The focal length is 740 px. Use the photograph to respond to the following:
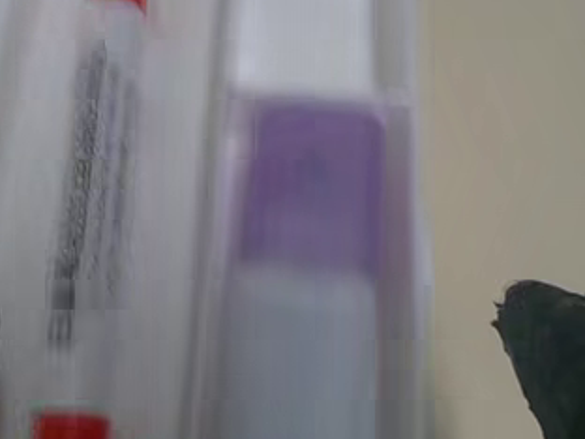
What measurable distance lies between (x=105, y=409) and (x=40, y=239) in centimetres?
3.6

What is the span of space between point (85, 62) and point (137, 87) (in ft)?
0.043

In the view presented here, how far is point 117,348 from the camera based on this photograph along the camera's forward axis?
13.2 cm

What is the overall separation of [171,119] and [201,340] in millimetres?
50

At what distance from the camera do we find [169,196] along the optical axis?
0.147 meters

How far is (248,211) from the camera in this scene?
0.147 m

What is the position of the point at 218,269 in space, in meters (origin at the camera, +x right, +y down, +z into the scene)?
(-0.014, 0.010, 0.141)

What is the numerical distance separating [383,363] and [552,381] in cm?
4.5

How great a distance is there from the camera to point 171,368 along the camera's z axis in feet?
0.433

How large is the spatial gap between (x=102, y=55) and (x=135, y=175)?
0.031 meters

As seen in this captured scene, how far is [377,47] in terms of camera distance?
17.4 centimetres

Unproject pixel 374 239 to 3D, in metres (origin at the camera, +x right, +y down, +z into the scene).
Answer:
(0.015, 0.004, 0.145)

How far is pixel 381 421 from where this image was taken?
13.2 cm

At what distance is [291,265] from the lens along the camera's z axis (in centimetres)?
14.1

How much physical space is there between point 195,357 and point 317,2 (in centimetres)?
9.3

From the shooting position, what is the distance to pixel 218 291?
13.9 cm

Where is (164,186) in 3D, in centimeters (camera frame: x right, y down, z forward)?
(-2.6, -0.7, 14.8)

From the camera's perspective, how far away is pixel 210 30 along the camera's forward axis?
0.171 meters
